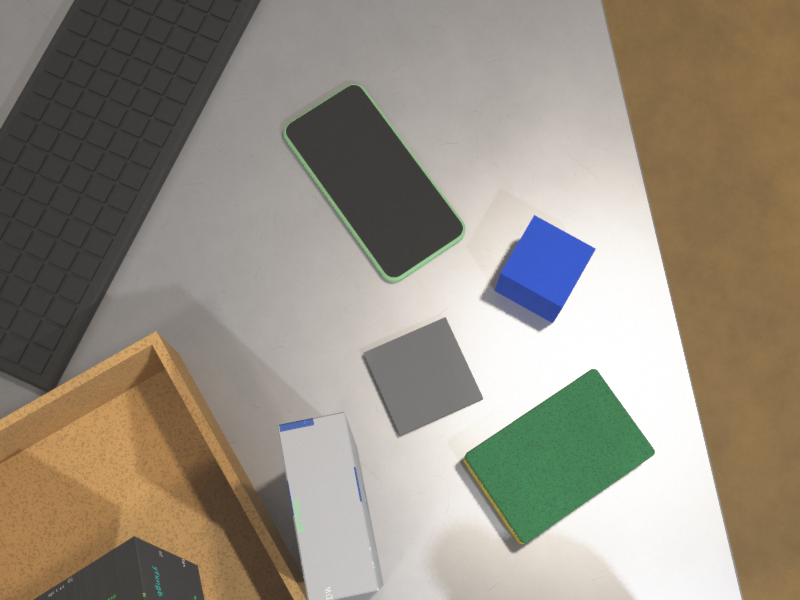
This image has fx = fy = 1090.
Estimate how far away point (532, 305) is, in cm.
78.9
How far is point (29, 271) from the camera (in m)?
0.79
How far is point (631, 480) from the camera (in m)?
0.78
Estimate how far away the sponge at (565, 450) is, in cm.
76.7
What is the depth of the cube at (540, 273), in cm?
81.1
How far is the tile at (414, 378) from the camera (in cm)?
79.1
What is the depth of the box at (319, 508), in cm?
58.9
